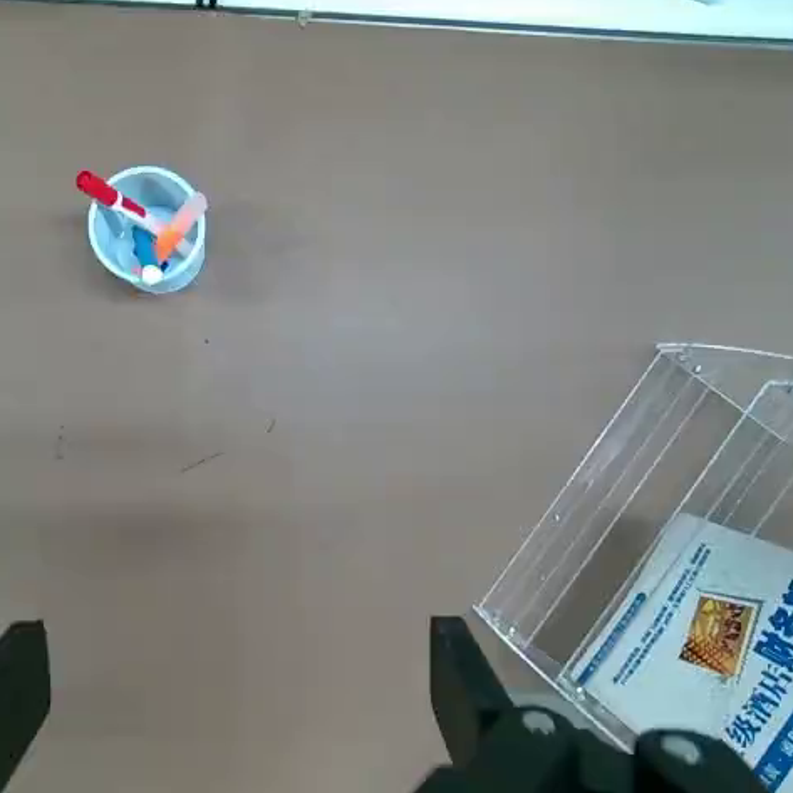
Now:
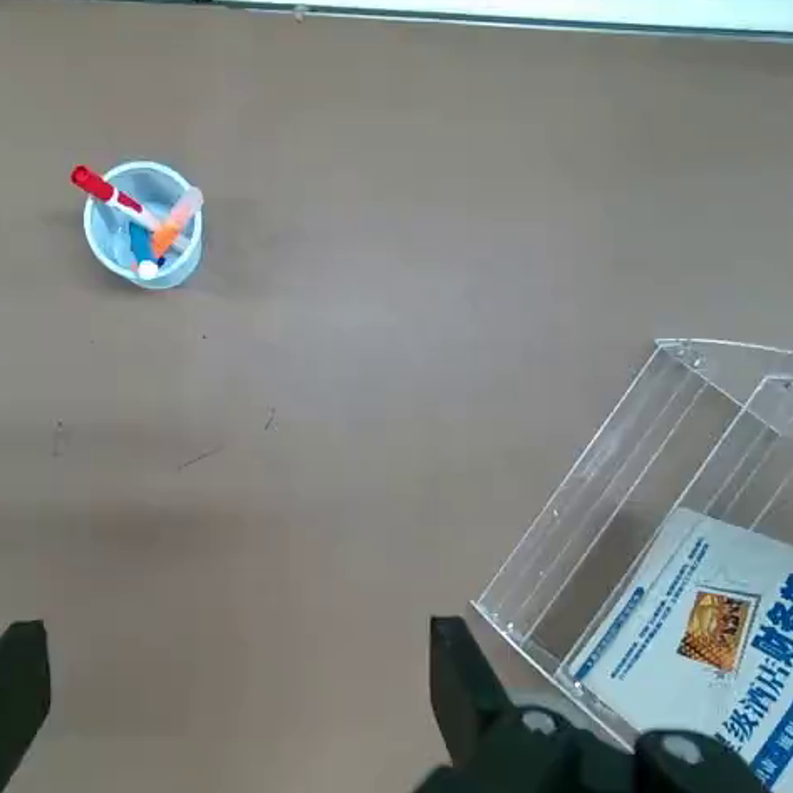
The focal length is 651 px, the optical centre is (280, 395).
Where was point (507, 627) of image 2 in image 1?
[508, 632]
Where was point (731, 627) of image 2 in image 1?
[733, 633]
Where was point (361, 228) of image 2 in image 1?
[363, 233]
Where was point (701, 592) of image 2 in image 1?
[703, 598]
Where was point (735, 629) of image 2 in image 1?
[737, 634]
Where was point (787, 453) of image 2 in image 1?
[788, 459]
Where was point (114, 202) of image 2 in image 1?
[118, 206]
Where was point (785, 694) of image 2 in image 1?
[787, 701]
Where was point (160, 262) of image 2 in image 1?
[163, 266]
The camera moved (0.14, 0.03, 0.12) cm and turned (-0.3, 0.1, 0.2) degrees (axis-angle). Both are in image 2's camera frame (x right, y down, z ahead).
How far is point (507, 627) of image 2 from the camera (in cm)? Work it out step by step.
Same point in image 1: (508, 632)
Lens distortion: small
With the camera's turn undone = (508, 632) rotated by (0.3, -0.1, -0.2) degrees = (507, 627)
Shift in x = 507 - 507 = 0 px, too small to triangulate
Depth: about 62.6 cm
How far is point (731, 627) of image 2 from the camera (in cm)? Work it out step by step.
Same point in image 1: (733, 633)
Lens distortion: small
With the camera's turn undone = (733, 633) rotated by (0.3, -0.1, -0.2) degrees = (731, 627)
Shift in x = 731 - 731 = 0 px, too small to triangulate
Depth: about 45.2 cm
